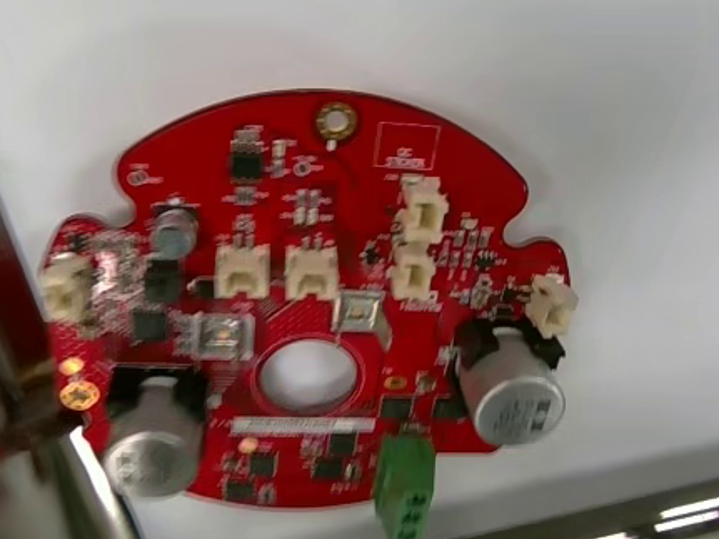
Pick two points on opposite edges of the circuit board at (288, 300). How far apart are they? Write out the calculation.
Actual span: about 9.1 cm
Opposite edges: (52, 334), (565, 262)
Span in the image = sqrt((565 - 52)^2 + (334 - 262)^2) = 518 px
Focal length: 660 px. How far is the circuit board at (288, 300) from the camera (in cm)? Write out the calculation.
Depth = focal length * actual span / span in the image = 660 * 9.1 / 518 = 11.6 cm
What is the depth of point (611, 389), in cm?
14.0
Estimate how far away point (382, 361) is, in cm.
12.4
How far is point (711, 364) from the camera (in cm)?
14.0
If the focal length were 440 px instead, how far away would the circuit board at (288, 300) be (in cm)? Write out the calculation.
Depth = focal length * actual span / span in the image = 440 * 9.1 / 518 = 7.7 cm
